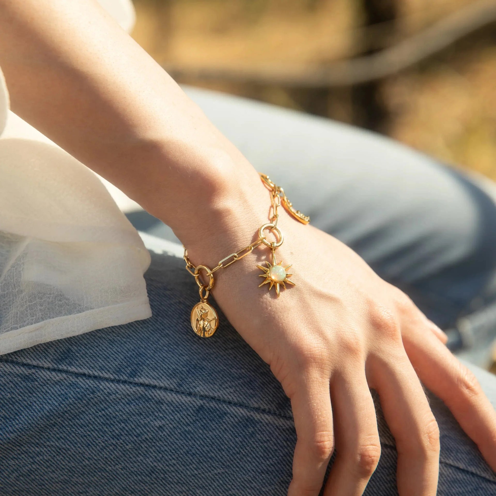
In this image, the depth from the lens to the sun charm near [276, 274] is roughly 13.4 inches.
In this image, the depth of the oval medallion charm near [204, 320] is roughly 13.9 inches.
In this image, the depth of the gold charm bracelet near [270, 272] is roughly 13.4 inches.
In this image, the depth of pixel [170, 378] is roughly 13.3 inches.
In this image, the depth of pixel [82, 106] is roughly 12.8 inches.
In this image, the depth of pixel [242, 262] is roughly 13.6 inches.
